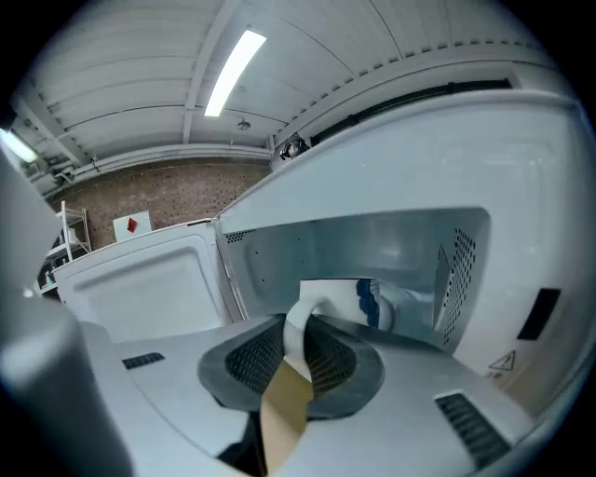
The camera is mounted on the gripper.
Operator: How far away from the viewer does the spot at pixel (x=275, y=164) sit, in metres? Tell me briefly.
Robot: It's 3.16 m away.
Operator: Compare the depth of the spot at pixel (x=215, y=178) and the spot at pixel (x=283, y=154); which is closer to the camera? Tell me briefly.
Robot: The spot at pixel (x=283, y=154) is the nearer one.
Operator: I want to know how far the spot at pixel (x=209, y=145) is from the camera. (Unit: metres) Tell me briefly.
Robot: Roughly 1.97 m from the viewpoint.
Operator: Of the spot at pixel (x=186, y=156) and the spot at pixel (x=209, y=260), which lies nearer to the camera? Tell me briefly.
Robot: The spot at pixel (x=209, y=260) is closer.
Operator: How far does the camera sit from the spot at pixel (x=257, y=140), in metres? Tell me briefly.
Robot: 2.74 m or so.
